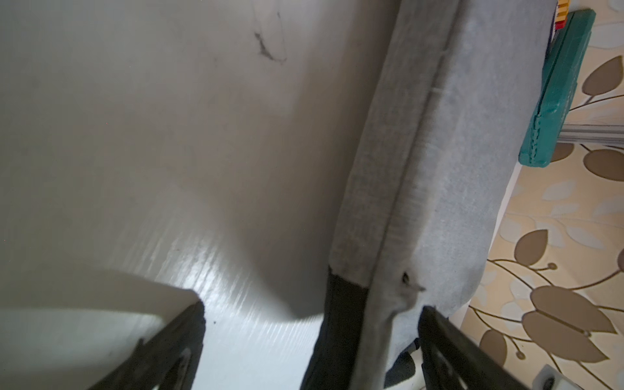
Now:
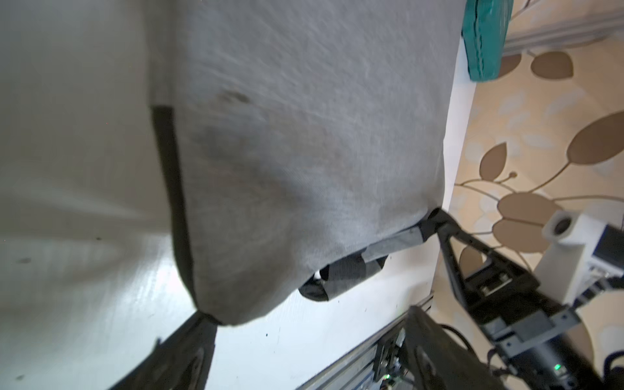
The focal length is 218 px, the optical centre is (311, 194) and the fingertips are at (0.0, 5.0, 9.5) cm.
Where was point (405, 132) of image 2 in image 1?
[472, 236]
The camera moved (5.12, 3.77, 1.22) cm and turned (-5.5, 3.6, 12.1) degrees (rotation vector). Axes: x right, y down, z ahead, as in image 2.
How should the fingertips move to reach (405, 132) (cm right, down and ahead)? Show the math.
Match in image 1: (472, 236)
Lens distortion: small, but non-square pixels can throw off triangulation
Depth by eye: about 17.7 cm
Right of the camera: about 7.6 cm
Down from the camera: about -4.7 cm
From the fingertips = (right, down, depth) - fingertips = (7.6, -4.7, 17.7) - (0.0, 5.0, 9.5) = (7.6, -9.7, 8.2) cm
Would closing now pinch that exact spot? no
